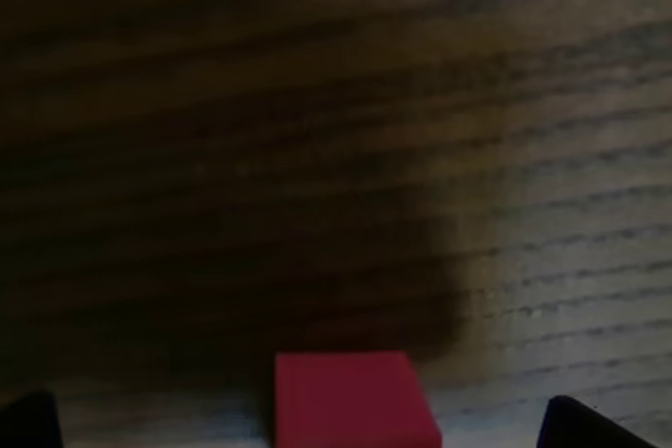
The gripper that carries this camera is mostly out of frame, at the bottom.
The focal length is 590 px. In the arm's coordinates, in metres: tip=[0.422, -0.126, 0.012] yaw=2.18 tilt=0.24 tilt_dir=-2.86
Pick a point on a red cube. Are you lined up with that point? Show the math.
Red cube: at (357, 438)
Spot straight below the gripper: (294, 430)
Error right in the picture ≈ 0.009 m
Error up in the picture ≈ 0.004 m
Picture right, in the arm's axes = (cos(yaw), sin(yaw)) = (cos(2.18), sin(2.18)) = (-0.572, 0.820)
Picture up, in the arm's axes = (-sin(yaw), cos(yaw)) = (-0.820, -0.572)
Move = error right · picture right + error up · picture up = 0.009 · (-0.572, 0.820) + 0.004 · (-0.820, -0.572) = (-0.008, 0.005) m
Goal = tip + move = (0.422, -0.126) + (-0.008, 0.005) = (0.414, -0.121) m
Length of the move = √((-0.008)² + 0.005²) = 0.009 m
Lined up (within 0.02 m)? 0.009 < 0.02, so yes
